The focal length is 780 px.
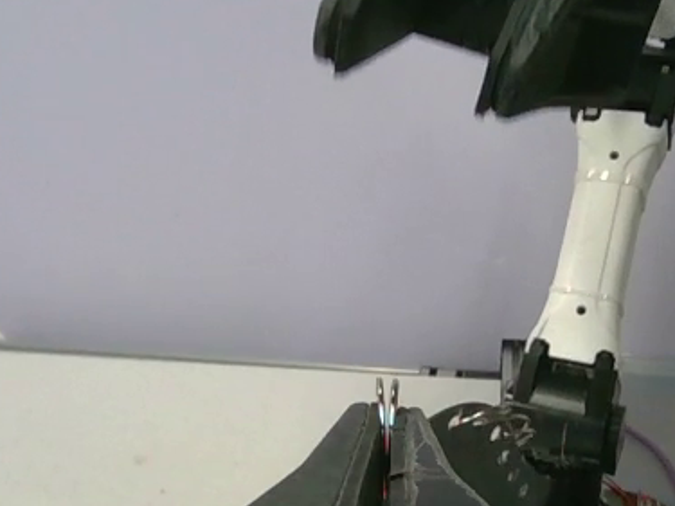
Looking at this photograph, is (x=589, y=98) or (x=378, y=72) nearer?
(x=589, y=98)

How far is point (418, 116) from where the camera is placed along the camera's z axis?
803 millimetres

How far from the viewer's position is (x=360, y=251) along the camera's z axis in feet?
2.840

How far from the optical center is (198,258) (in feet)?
2.989

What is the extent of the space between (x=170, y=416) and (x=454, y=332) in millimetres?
323

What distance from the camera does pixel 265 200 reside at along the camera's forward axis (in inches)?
34.23

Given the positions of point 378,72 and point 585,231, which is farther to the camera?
point 378,72

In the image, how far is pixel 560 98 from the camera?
0.208 m

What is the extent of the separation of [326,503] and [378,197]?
75.4 cm

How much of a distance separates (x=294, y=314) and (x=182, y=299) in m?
0.134

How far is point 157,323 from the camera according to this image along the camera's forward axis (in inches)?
37.47

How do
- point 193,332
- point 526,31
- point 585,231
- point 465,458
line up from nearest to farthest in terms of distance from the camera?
point 526,31 < point 585,231 < point 465,458 < point 193,332

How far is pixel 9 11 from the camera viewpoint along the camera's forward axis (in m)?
0.859

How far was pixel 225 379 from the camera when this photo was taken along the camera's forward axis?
0.840m

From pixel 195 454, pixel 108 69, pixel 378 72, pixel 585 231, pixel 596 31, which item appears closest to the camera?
pixel 596 31

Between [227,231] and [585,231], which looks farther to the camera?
[227,231]

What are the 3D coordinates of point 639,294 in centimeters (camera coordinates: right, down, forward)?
(32.9, 4.4, 82.0)

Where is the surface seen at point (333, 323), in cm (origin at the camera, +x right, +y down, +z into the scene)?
(-0.2, 8.2, 90.3)

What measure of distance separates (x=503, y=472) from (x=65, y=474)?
384mm

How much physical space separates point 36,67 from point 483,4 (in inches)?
29.11

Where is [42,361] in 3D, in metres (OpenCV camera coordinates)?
(-0.327, 0.122, 0.894)

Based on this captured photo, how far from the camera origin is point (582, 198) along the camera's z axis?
51.4 cm

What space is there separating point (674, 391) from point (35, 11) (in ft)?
2.513
